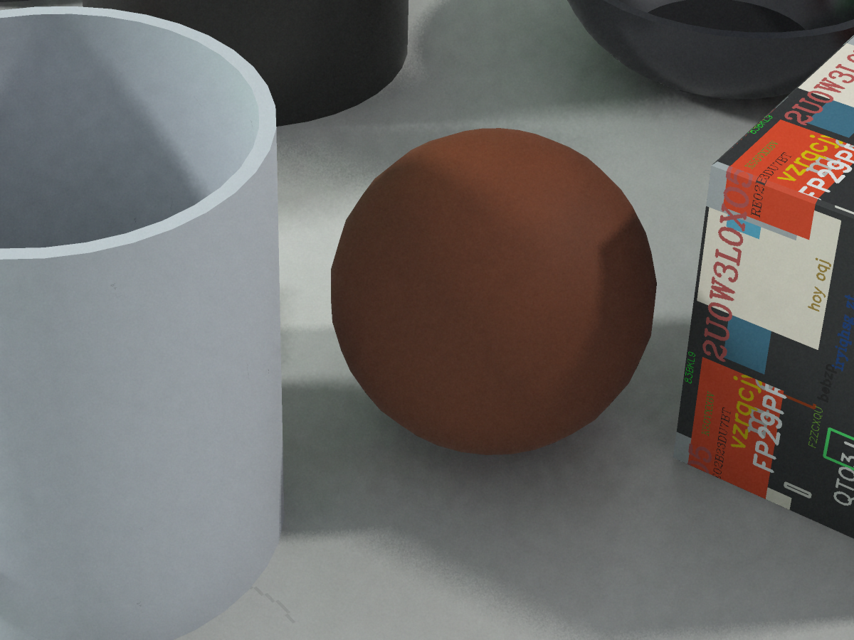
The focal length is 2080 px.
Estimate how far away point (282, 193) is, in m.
0.514
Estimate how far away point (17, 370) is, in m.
0.345
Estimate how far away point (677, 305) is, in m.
0.481
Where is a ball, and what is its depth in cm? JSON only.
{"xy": [493, 291], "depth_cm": 39.4}
